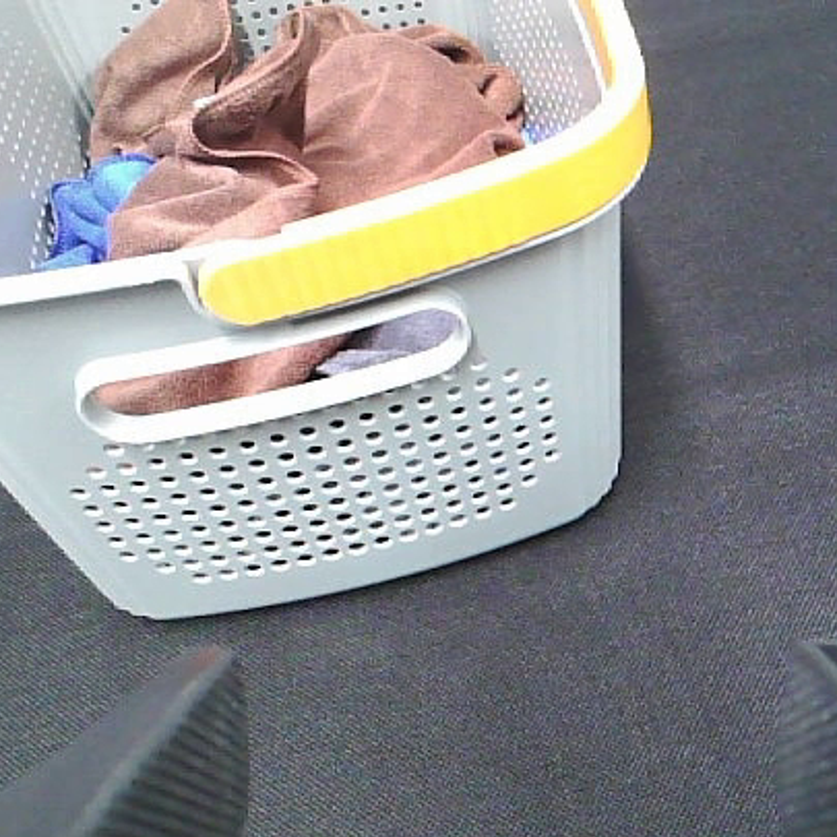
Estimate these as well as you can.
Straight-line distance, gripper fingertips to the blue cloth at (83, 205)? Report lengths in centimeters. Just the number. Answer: 44.2
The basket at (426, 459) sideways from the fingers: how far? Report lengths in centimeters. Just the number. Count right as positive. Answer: -2.6
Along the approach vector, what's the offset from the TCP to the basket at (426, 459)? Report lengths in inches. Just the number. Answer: 9.6
